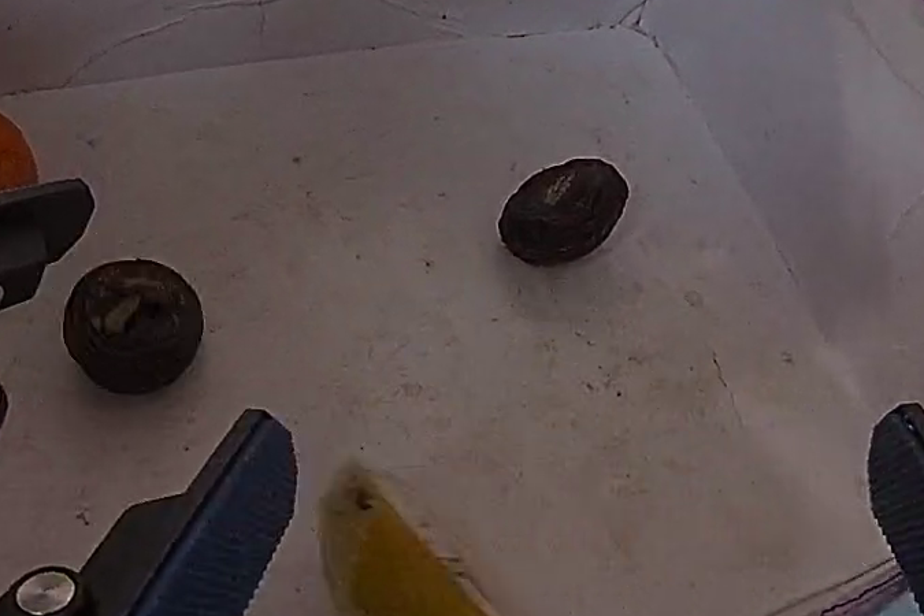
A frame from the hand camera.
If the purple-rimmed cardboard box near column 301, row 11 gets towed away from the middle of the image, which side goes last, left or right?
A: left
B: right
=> B: right
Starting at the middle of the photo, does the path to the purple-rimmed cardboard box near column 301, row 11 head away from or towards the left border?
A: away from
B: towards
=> B: towards
